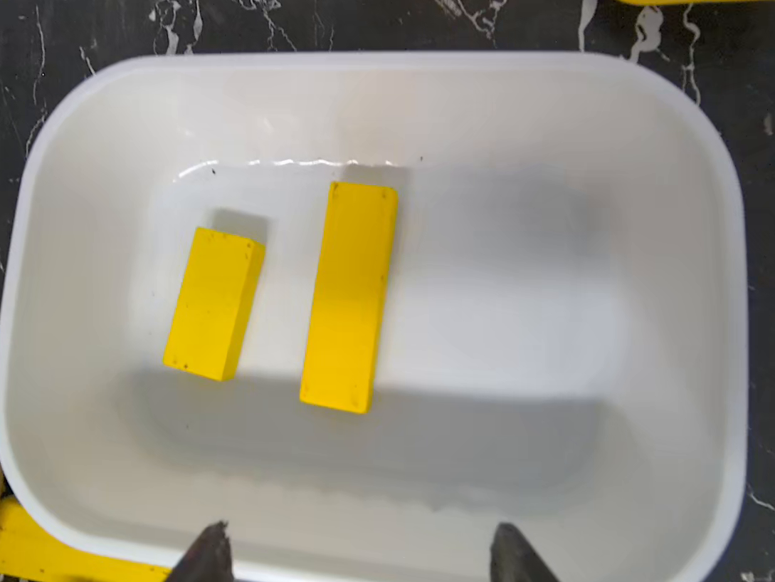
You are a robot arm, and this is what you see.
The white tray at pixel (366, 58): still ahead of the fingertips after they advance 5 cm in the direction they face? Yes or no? Yes
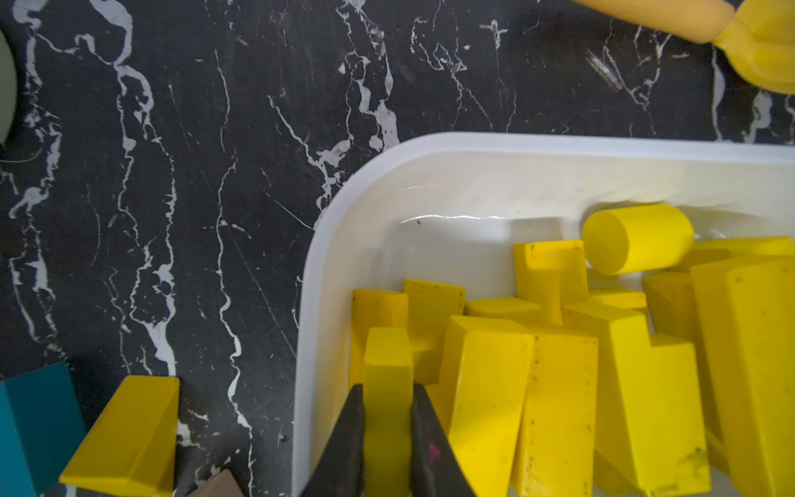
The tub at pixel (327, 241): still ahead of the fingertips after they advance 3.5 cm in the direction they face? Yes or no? No
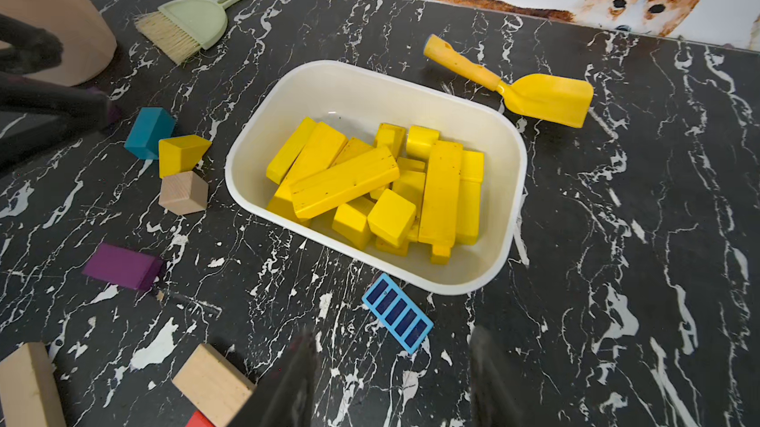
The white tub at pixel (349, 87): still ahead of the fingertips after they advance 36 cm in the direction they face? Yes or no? No
